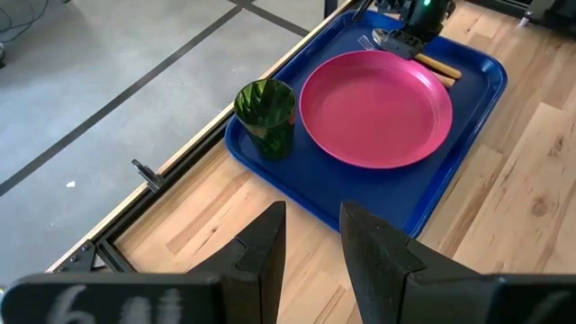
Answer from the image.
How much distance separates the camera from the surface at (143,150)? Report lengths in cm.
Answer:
158 centimeters
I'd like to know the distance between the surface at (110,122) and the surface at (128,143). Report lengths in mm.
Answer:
220 millimeters
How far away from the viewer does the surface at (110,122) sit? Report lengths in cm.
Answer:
170 centimeters
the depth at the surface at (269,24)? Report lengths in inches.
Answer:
79 inches
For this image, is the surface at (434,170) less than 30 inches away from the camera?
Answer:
yep
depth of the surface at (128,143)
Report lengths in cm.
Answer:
161 centimeters
